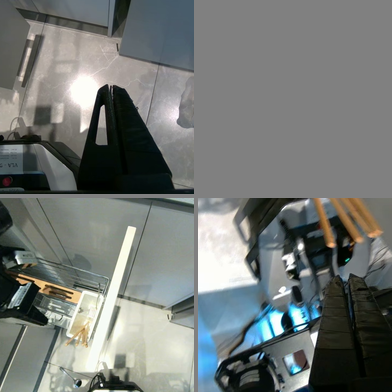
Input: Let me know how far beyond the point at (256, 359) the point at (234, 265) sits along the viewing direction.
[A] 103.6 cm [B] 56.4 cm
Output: B
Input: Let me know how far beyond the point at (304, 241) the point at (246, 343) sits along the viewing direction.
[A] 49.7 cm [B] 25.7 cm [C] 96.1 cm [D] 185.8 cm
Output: C
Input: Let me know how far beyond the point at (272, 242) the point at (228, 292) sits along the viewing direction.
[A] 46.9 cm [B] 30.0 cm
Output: A
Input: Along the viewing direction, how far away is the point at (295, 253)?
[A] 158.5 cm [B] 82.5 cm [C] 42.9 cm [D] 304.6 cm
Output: B
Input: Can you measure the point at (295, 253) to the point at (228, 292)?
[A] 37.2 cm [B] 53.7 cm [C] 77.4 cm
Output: B
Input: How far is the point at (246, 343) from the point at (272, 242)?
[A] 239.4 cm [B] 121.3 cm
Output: B
